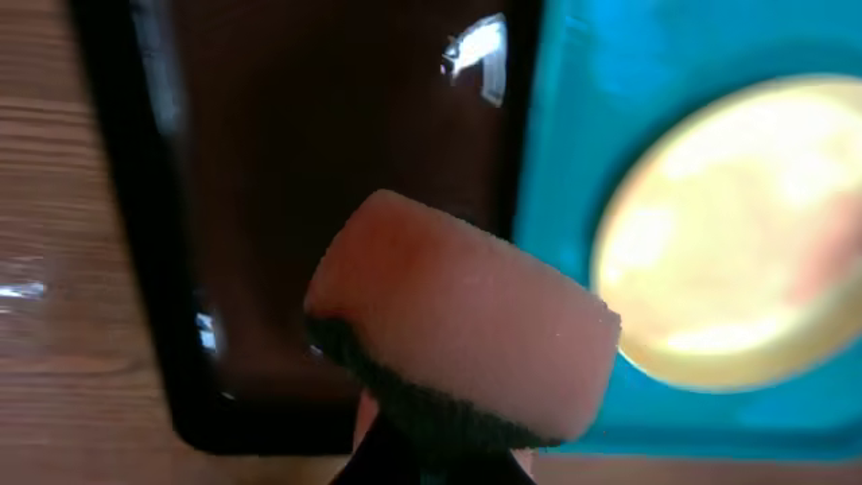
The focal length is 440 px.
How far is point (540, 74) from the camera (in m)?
0.204
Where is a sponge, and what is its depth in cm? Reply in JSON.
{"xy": [472, 336], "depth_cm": 6.1}
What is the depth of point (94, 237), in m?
0.246
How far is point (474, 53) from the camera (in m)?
0.209
